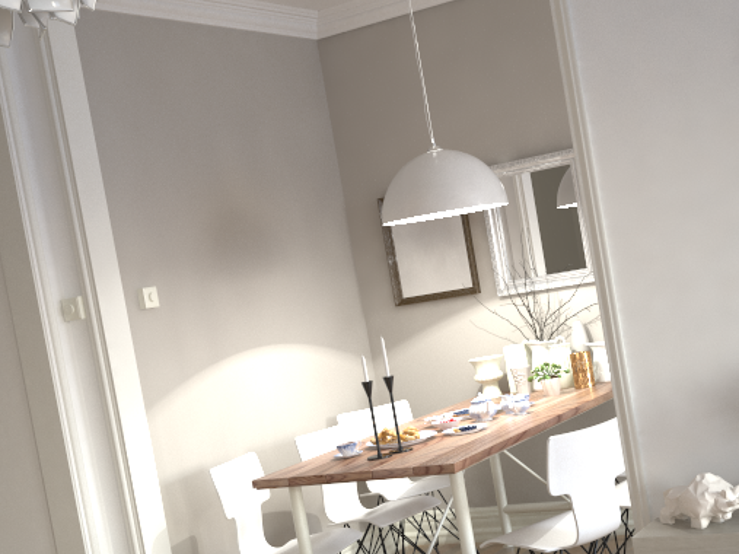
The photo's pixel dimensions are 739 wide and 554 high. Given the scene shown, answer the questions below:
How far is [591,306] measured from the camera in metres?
6.13

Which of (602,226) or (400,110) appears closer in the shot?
(602,226)

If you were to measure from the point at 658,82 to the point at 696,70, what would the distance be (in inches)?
4.4

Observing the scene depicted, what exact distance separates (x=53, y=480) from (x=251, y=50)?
7.85ft

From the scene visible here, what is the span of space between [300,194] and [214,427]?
1.40 meters

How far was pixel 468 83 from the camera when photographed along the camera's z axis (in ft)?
20.9

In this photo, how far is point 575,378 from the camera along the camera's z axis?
5923 mm

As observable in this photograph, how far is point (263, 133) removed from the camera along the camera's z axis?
6.23m

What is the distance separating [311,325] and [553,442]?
226 cm

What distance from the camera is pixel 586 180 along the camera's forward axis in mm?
3838

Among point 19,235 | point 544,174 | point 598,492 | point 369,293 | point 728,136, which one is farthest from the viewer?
point 369,293

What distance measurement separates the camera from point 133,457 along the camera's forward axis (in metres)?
4.89

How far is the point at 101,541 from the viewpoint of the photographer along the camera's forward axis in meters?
4.89

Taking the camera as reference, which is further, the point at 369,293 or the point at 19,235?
the point at 369,293

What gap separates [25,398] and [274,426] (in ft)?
4.49

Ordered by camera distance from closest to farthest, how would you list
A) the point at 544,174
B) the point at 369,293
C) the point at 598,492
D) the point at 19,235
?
the point at 598,492
the point at 19,235
the point at 544,174
the point at 369,293

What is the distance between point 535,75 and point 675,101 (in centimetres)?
253

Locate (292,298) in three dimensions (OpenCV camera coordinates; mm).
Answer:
(-371, 104, 6230)

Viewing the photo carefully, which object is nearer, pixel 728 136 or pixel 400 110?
pixel 728 136

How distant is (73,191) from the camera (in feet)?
16.0

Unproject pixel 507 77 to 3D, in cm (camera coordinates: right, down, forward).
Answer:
(66, -95, 625)

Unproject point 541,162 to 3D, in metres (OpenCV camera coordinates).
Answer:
(0.82, -0.54, 6.17)

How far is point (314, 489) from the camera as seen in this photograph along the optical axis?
6.14 metres
